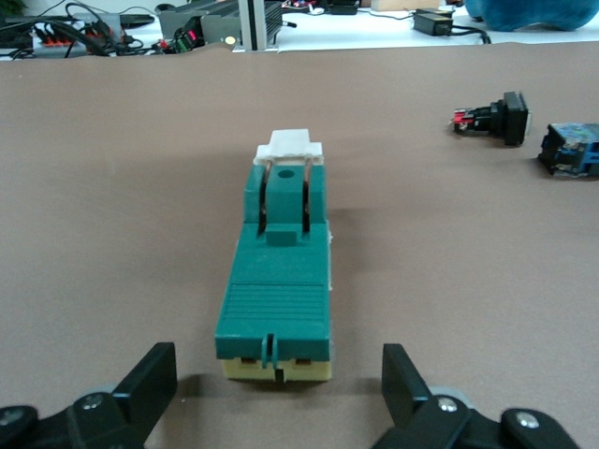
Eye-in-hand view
**Question:** Range to pixel (270, 173) (cm)? Tell me briefly.
**Answer:** It's roughly 19 centimetres from the lens.

**Question:** In this picture, how far from the camera is pixel (299, 75) (cm)? Tell me briefly.
**Answer:** Estimated at 52 centimetres.

**Question:** Estimate depth: pixel (66, 385). I need it in cm. Tell me briefly.
**Answer:** Maybe 15 centimetres.

**Question:** Camera distance of pixel (18, 281) (cm)? Tell me briefly.
**Answer:** 20 centimetres or so.

**Question:** what is the distance from camera to pixel (577, 89) minus the distance to pixel (556, 212)
I need it in cm. Tell me briefly.
**Answer:** Around 20 centimetres, I think.

**Question:** Work out how far pixel (300, 381) is from the camera's viewpoint. I need it in cm. Tell me briefly.
**Answer:** About 15 centimetres.

